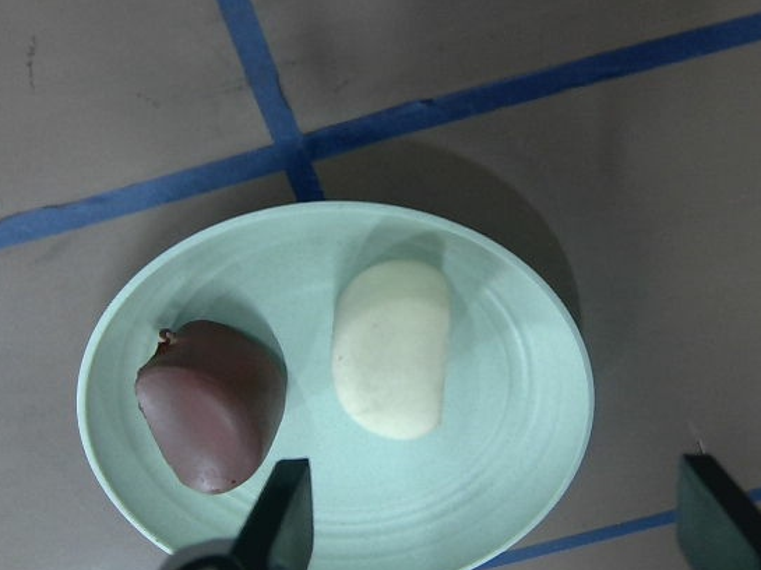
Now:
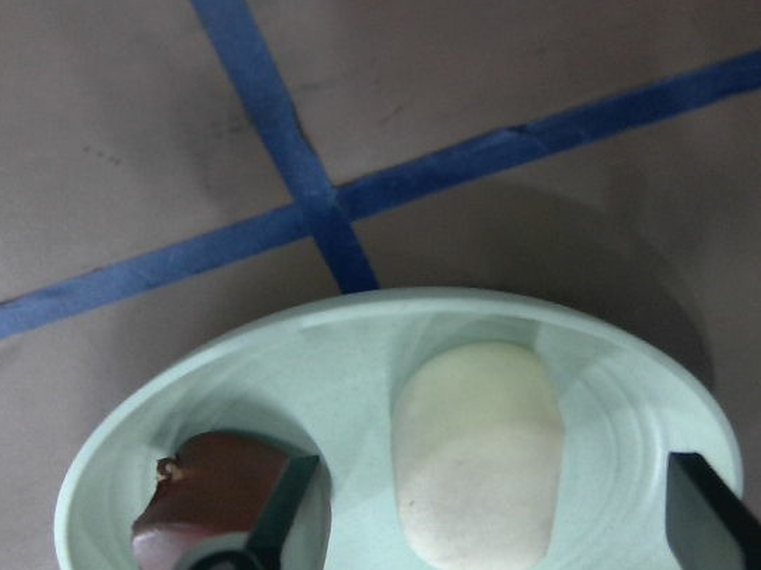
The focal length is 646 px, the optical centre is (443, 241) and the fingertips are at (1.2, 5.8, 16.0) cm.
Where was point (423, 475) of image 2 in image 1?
[349, 334]
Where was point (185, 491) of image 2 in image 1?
[179, 350]
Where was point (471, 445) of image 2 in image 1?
[383, 311]
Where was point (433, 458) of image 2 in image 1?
[356, 321]
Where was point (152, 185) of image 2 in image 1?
[179, 124]
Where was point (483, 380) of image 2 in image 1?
[398, 276]
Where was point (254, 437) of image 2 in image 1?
[233, 329]
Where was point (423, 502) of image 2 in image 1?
[348, 356]
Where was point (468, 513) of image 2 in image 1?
[380, 367]
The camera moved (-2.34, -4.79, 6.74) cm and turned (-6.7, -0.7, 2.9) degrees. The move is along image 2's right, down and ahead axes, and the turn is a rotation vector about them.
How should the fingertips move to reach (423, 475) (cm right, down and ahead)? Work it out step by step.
Same point in image 1: (349, 334)
Lens distortion: small
Without the rotation = (349, 334) rotated by (6.7, 0.7, -2.9) degrees = (361, 262)
Disparity in y = 262 - 475 = -213 px
Pixels from centre = 262 - 241 = 21 px
Depth = (focal length * move down - pixels from centre * move ahead) / disparity = (646 * (-4.79) - 21 * 6.74) / (-213) = (-3094.34 - 141.54) / (-213) = -3235.88 / (-213) = 15.2 cm
Right of the camera = (x - centre x) * depth / focal length = (423 - 443) * 15.2 / 646 = -0.5 cm
Down from the camera = (y - centre y) * depth / focal length = (475 - 241) * 15.2 / 646 = 5.5 cm
Offset = (right, down, depth) - fingertips = (-0.5, 5.5, 15.2) - (1.2, 5.8, 16.0) = (-1.7, -0.3, -0.8) cm
Would the fingertips close on that exact spot? yes
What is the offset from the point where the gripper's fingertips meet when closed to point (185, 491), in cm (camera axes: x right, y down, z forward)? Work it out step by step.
Same point in image 1: (179, 350)
Lens distortion: small
Without the rotation = (179, 350) rotated by (6.7, 0.7, -2.9) degrees = (196, 286)
Disparity in y = 286 - 491 = -205 px
Pixels from centre = 286 - 241 = 45 px
Depth = (focal length * move down - pixels from centre * move ahead) / disparity = (646 * (-4.79) - 45 * 6.74) / (-205) = (-3094.34 - 303.3) / (-205) = -3397.64 / (-205) = 16.6 cm
Right of the camera = (x - centre x) * depth / focal length = (185 - 443) * 16.6 / 646 = -6.6 cm
Down from the camera = (y - centre y) * depth / focal length = (491 - 241) * 16.6 / 646 = 6.4 cm
Offset = (right, down, depth) - fingertips = (-6.6, 6.4, 16.6) - (1.2, 5.8, 16.0) = (-7.8, 0.6, 0.6) cm
Would the fingertips close on that exact spot? no
